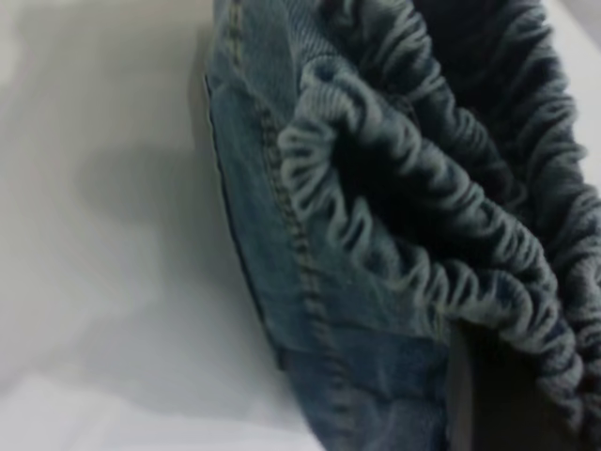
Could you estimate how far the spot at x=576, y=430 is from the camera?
Approximately 10.3 cm.

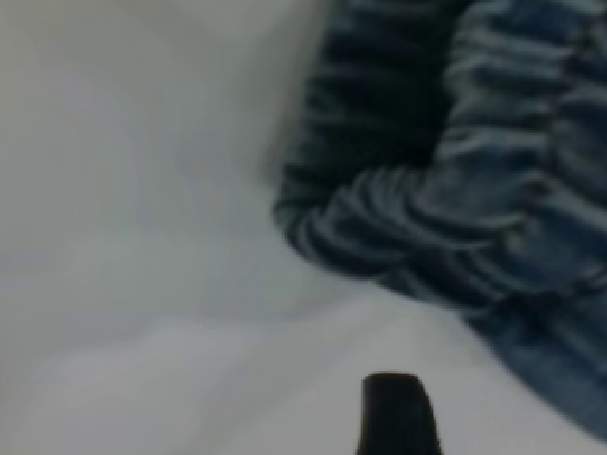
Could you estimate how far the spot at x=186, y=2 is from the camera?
Approximately 21.5 cm.

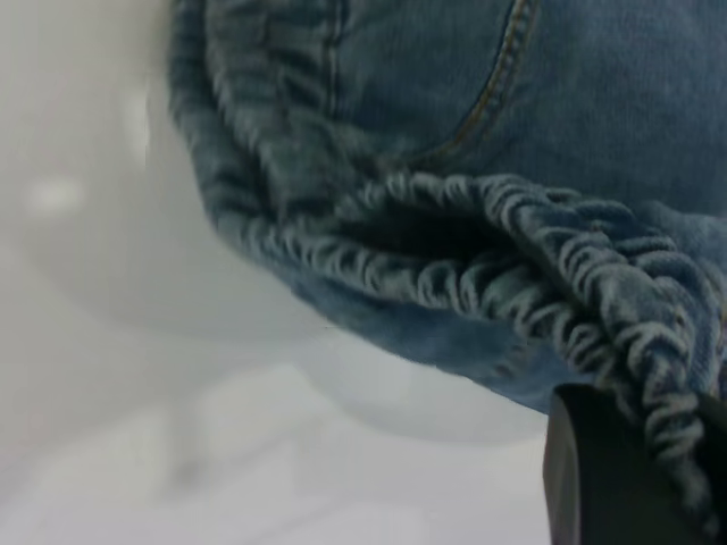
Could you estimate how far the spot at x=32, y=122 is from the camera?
Approximately 26.6 cm.

